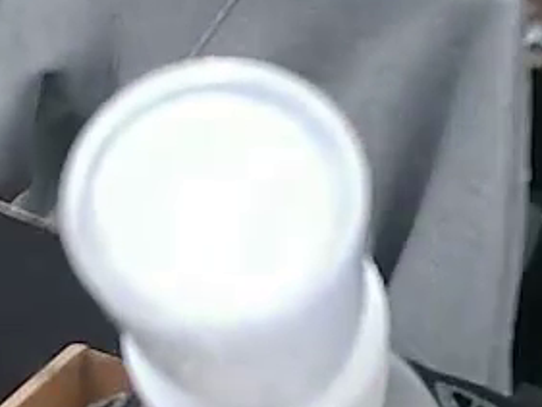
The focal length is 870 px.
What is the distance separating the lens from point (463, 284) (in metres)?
0.749

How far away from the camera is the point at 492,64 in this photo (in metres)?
0.703

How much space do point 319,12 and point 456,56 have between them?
0.382 feet

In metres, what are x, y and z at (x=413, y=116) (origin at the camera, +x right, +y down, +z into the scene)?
(0.120, -0.073, 0.739)

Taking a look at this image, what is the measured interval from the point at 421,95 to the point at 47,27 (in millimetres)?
334

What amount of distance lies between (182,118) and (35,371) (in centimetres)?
40.3

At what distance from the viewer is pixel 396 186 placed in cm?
76.6

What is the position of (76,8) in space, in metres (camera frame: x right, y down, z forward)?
(-0.169, -0.168, 0.780)

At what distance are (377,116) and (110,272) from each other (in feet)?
2.214

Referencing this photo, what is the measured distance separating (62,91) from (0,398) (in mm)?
430

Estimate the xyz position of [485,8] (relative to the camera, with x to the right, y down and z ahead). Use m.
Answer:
(0.167, -0.152, 0.692)

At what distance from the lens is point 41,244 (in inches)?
22.54

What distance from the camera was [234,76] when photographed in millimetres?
78

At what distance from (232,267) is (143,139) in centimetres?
1.4

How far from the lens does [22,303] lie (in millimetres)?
507

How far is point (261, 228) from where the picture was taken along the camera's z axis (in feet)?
0.243

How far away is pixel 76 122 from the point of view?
32.24 inches

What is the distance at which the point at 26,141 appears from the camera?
0.827m
